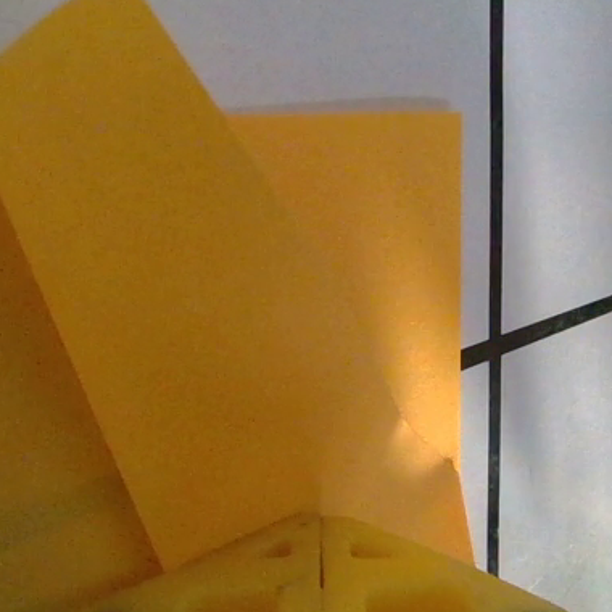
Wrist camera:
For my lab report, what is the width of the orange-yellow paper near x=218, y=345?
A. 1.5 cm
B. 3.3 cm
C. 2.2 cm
B. 3.3 cm
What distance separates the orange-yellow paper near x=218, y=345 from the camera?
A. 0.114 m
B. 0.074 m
B. 0.074 m
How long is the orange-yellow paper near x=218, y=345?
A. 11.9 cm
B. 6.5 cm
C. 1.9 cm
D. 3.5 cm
B. 6.5 cm
